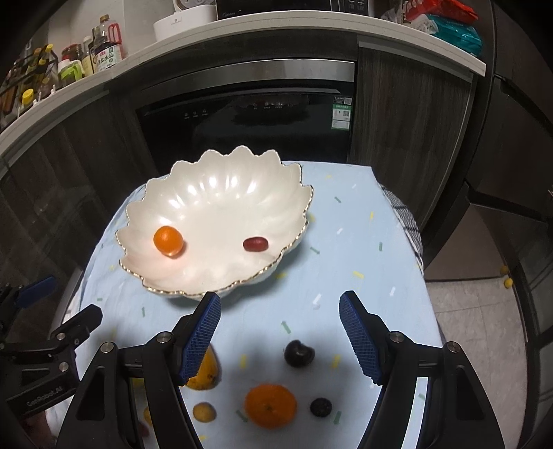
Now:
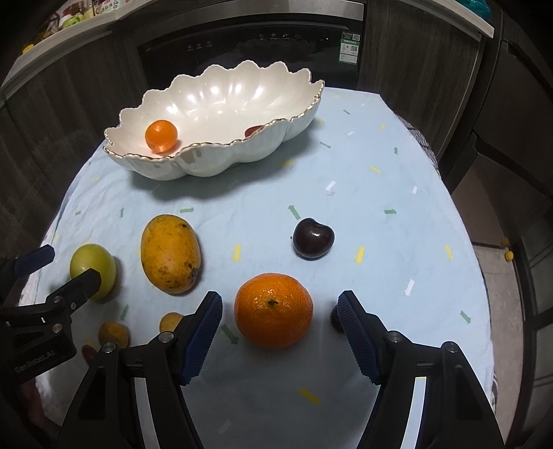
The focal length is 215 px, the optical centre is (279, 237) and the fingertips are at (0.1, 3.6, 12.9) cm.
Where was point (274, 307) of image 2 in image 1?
[270, 410]
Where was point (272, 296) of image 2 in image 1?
[269, 403]
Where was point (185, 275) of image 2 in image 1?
[208, 382]
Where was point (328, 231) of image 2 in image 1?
[309, 351]
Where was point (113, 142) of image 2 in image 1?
[125, 247]
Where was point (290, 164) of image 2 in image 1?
[283, 276]
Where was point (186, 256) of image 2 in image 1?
[208, 370]
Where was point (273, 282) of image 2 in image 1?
[269, 393]
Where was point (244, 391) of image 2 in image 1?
out of view
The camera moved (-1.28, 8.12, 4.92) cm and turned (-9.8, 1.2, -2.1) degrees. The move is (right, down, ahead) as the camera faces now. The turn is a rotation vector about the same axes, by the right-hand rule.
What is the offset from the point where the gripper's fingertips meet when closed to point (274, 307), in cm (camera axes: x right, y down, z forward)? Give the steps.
In image 1: (270, 410)
Lens distortion: too large to triangulate
Depth ≈ 10.8 cm
Right of the camera ≈ -0.2 cm
Down from the camera ≈ 3.7 cm
From the fingertips = (right, down, depth) − fingertips = (-0.2, 3.7, 10.8) − (0.1, 3.6, 12.9) = (-0.3, 0.1, -2.1) cm
Between the fingers? yes
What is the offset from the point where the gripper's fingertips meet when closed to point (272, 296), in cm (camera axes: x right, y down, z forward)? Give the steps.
In image 1: (269, 403)
Lens distortion: too large to triangulate
Depth ≈ 11.1 cm
Right of the camera ≈ -0.3 cm
Down from the camera ≈ 3.2 cm
From the fingertips = (right, down, depth) − fingertips = (-0.3, 3.2, 11.1) − (0.1, 3.6, 12.9) = (-0.4, -0.4, -1.8) cm
Between the fingers? yes
